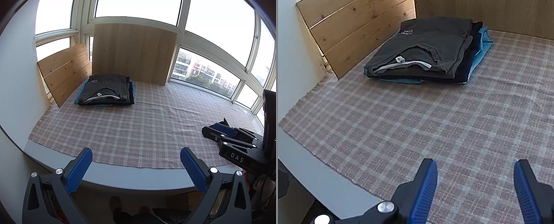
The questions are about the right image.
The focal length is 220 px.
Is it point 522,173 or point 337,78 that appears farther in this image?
point 337,78

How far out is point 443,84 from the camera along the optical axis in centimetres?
53.3

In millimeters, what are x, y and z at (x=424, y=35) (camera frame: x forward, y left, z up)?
(604, -16, 214)

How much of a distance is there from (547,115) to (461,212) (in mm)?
256

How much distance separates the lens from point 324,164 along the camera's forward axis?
455 mm

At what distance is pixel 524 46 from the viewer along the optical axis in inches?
22.45

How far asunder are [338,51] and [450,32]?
350 mm

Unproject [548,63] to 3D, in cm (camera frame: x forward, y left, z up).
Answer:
(49.7, -33.7, 12.8)

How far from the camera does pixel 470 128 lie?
16.68 inches

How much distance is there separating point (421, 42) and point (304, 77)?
1.293 ft

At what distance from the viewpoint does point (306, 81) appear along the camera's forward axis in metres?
0.67

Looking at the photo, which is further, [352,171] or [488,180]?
[352,171]

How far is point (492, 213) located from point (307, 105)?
0.58m

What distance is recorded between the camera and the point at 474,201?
32.2 cm

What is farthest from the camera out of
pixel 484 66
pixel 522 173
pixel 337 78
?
pixel 337 78

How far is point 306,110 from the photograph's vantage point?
2.001 ft

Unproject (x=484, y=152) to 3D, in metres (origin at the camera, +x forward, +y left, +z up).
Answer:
(0.378, -0.119, -0.072)

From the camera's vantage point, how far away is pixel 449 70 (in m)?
0.49

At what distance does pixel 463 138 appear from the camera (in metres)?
0.41

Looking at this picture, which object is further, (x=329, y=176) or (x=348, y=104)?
(x=348, y=104)

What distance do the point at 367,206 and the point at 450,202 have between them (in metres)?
0.15

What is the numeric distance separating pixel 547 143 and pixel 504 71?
229 millimetres

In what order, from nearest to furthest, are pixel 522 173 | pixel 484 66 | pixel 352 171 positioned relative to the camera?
pixel 522 173 < pixel 352 171 < pixel 484 66
